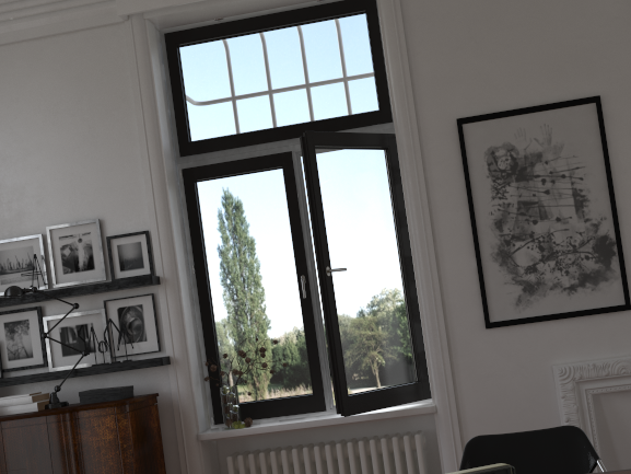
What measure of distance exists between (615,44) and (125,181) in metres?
3.24

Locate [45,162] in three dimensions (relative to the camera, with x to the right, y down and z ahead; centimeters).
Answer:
(-180, -49, 658)

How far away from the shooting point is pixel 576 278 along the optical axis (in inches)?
232

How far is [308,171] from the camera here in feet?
19.5

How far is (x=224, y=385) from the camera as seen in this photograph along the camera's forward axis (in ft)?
20.8

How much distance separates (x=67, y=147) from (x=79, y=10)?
0.90 m

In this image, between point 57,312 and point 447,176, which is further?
point 57,312

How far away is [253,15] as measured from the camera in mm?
6666

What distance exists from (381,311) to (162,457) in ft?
5.51

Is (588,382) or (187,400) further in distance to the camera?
(187,400)

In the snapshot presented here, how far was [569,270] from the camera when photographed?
5897 millimetres

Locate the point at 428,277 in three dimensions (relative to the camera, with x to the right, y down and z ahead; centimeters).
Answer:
(70, 25, 604)

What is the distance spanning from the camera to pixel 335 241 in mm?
5991

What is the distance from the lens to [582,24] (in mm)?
6002

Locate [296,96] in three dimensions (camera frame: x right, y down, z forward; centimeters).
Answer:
(-12, -94, 659)

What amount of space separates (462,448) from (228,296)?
1.87 meters

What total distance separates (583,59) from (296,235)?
214 centimetres

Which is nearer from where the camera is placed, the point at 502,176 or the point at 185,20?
the point at 502,176

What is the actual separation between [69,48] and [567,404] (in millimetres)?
3973

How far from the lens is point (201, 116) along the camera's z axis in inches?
264

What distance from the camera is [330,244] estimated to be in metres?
5.96
